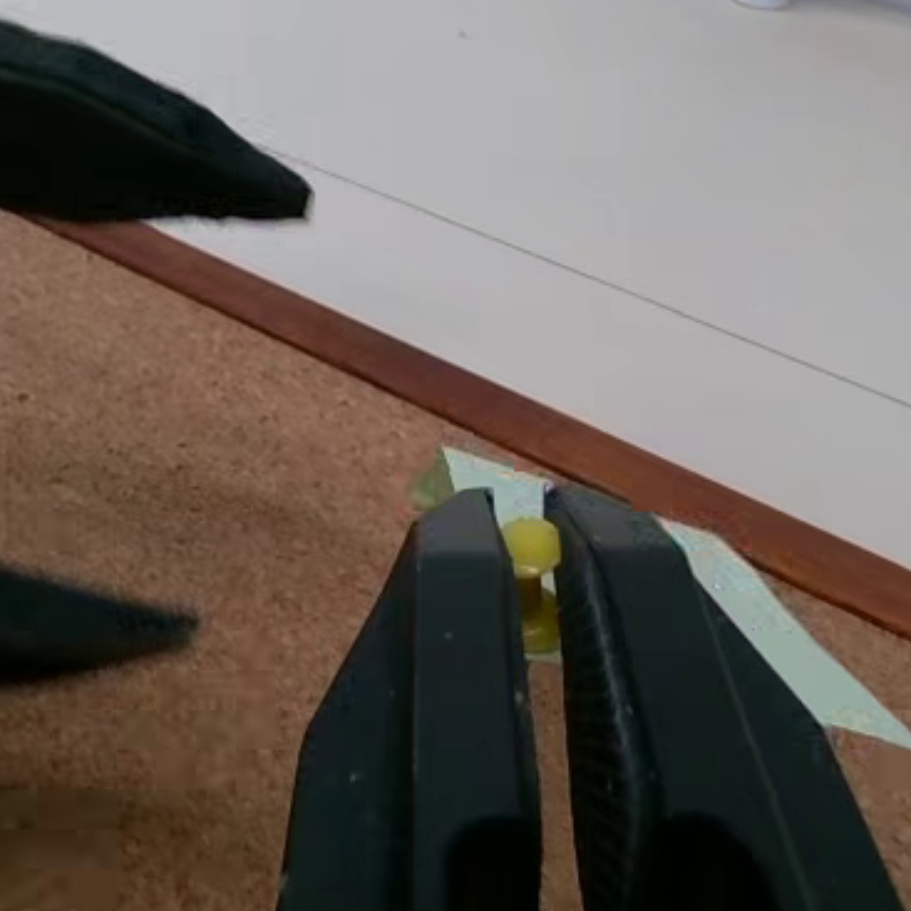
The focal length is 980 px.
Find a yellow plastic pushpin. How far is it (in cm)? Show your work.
Position in the image: (529, 537)
Endpoints: (527, 520), (553, 651)
Span in pixels = √((553 − 527)² + (651 − 520)²) = 134 px
Actual span ≈ 1.3 cm
Distance = focal length × actual span ÷ span in pixels = 980 × 1.3 ÷ 134 = 9.5 cm
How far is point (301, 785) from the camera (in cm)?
6.4
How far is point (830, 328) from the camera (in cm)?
30.0
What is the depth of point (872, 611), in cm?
19.8
